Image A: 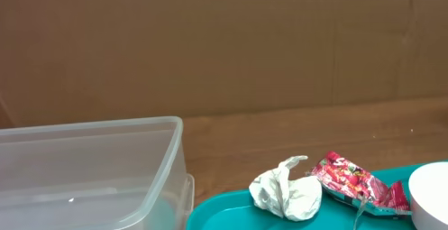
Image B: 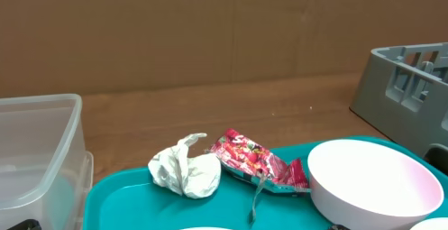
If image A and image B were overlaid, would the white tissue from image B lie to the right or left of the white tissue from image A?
left

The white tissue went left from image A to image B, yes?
yes

